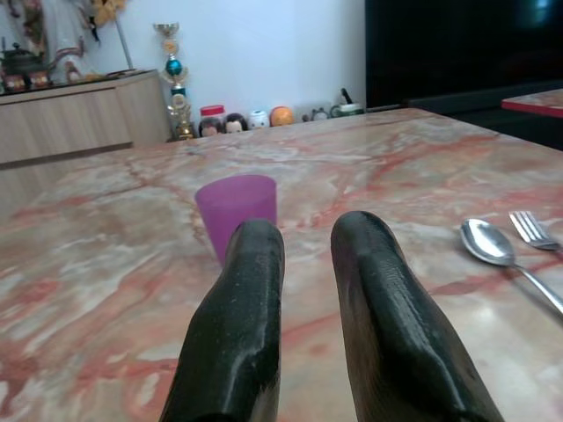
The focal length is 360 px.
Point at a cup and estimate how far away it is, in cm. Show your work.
Pixel: (237, 211)
Endpoints: (206, 227), (276, 199)
Apparent size = √((276 - 206)² + (227 - 199)²) = 75 px
Real size ≈ 6.6 cm
Depth = focal length × real size / apparent size = 360 × 6.6 / 75 = 31.7 cm
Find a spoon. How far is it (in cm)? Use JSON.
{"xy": [493, 245], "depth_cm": 31.3}
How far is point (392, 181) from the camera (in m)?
0.514
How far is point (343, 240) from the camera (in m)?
0.099
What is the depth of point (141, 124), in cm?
111.5
